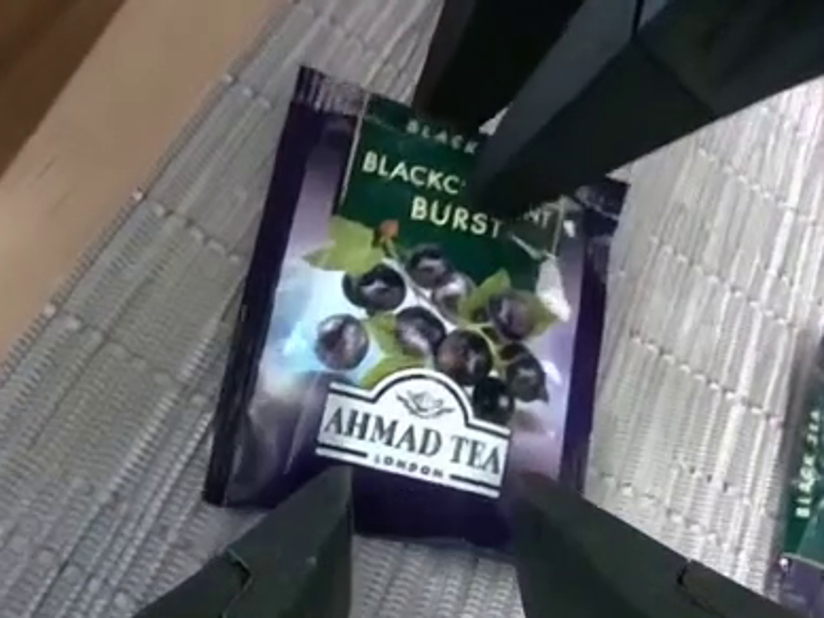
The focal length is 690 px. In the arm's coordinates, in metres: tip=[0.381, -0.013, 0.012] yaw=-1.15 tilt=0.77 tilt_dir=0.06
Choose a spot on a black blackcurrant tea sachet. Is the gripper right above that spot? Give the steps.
Black blackcurrant tea sachet: pixel (414, 318)
Spot straight below the gripper: (444, 506)
Error right in the image ≈ -0.008 m
Error up in the image ≈ 0.027 m
Image right, in the arm's axes = (cos(yaw), sin(yaw)) = (cos(-1.15), sin(-1.15)) = (0.408, -0.913)
Image up, in the arm's axes = (-sin(yaw), cos(yaw)) = (0.913, 0.408)
Move = error right × image right + error up × image up = -0.008 × (0.408, -0.913) + 0.027 × (0.913, 0.408) = (0.021, 0.018) m
Target = tip + move = (0.381, -0.013) + (0.021, 0.018) = (0.402, 0.005) m
Distance to move = √(0.021² + 0.018²) = 0.028 m
Lined up (within 0.02 m)? 0.028 ≥ 0.02, so no
